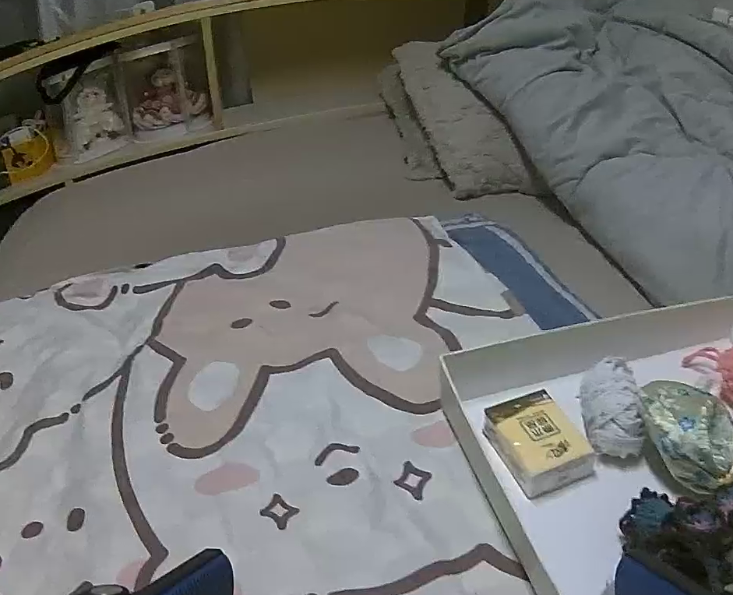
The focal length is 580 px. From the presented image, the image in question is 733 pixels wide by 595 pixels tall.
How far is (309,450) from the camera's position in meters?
0.440

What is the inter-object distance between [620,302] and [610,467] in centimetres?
28.1

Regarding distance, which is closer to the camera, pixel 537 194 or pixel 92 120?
pixel 537 194

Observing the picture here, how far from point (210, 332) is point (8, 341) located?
0.271m

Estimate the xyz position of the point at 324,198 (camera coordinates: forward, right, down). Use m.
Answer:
(0.905, -0.067, -0.155)

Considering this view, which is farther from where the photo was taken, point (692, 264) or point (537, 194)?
point (537, 194)

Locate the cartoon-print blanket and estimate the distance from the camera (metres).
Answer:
(130,428), 0.471 metres

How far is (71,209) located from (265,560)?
0.872 metres

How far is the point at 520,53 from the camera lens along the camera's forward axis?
853 mm

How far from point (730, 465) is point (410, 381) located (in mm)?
271

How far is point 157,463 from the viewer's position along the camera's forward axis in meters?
0.434

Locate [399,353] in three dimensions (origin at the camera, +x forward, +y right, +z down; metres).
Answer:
(0.531, 0.031, 0.051)

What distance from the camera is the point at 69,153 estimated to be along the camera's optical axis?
117.1 cm

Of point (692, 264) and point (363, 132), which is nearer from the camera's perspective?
point (692, 264)

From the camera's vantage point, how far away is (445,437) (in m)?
0.440

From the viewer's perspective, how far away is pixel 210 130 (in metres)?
1.185

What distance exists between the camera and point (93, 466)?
0.436 metres

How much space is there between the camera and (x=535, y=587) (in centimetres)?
30.4
